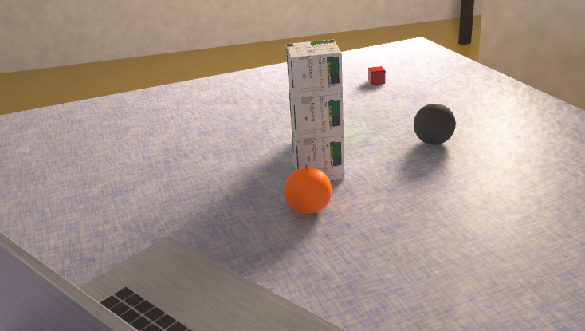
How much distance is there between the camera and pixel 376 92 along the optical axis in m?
1.25

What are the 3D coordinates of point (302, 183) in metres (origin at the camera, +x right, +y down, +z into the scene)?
(0.013, 0.024, 0.830)

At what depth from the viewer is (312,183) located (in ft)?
2.72

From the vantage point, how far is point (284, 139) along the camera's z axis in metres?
1.08

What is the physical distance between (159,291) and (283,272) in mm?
147

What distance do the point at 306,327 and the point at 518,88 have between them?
0.78 meters

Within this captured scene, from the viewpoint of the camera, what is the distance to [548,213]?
32.65 inches

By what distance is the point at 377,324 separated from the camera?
0.66 meters

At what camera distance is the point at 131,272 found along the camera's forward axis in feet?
2.46

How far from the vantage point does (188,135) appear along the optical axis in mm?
1121

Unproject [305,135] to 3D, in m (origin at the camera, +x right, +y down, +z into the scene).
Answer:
(0.019, -0.042, 0.902)

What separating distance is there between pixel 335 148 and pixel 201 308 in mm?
337

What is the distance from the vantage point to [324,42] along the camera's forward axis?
0.90 m

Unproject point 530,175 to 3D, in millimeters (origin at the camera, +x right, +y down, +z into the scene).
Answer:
(347, 15, 919)

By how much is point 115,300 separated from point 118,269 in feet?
0.19

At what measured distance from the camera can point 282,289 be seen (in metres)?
0.72

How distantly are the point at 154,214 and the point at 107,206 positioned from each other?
81mm
